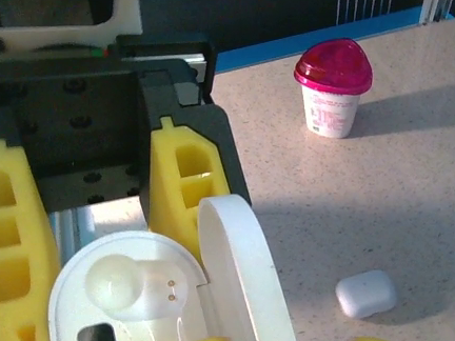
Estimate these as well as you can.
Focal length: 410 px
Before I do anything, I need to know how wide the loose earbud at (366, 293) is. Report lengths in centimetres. Approximately 4 cm.
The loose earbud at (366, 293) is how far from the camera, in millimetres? Approximately 418 mm.
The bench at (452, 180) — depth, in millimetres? Approximately 535 mm.
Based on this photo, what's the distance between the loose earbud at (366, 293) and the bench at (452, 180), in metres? Approximately 0.22 m.
